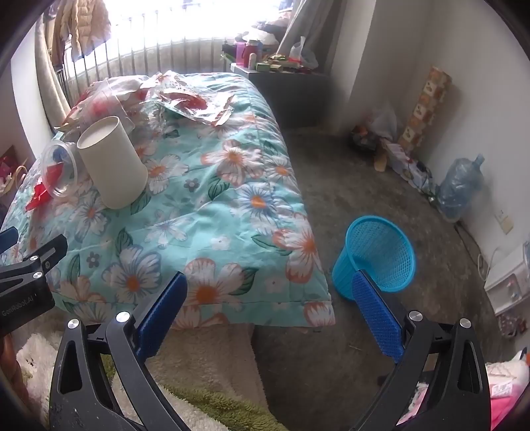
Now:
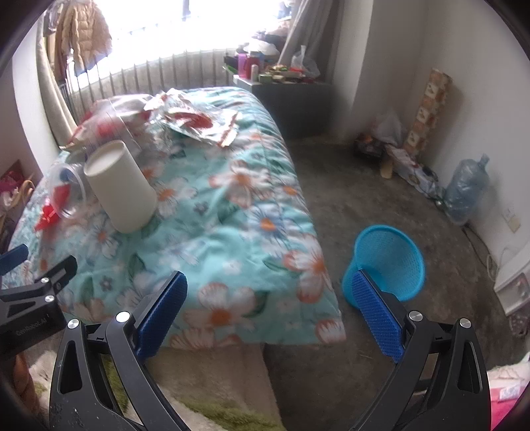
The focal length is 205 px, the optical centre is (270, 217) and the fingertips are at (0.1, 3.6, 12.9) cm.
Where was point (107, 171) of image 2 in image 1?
[100, 143]
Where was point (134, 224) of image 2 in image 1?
[124, 201]
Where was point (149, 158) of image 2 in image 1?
[142, 137]
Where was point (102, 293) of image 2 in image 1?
[89, 270]
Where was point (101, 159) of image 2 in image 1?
[95, 134]
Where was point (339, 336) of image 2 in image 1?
[329, 319]
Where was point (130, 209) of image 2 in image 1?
[121, 185]
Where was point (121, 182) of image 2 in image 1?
[113, 156]
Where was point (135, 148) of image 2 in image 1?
[129, 125]
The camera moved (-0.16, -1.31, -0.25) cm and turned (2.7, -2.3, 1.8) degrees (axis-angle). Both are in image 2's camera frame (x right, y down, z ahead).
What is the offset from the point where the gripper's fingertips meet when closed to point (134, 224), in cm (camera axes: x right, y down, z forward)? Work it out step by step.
Same point in image 1: (124, 201)
Lens distortion: too large to triangulate
Estimated depth ~ 18.8 cm
Right of the camera ~ -14.8 cm
Down from the camera ~ 0.8 cm
Offset = (right, down, depth) - fingertips = (-14.8, 0.8, 18.8) - (0.1, 3.6, 12.9) = (-14.9, -2.8, 5.9) cm
Between the fingers? no
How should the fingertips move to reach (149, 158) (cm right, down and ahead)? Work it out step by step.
Same point in image 1: (142, 137)
Lens distortion: too large to triangulate
Estimated depth ~ 26.4 cm
Right of the camera ~ -18.5 cm
Down from the camera ~ -9.0 cm
Offset = (right, down, depth) - fingertips = (-18.5, -9.0, 26.4) - (0.1, 3.6, 12.9) = (-18.6, -12.6, 13.5) cm
Between the fingers? no
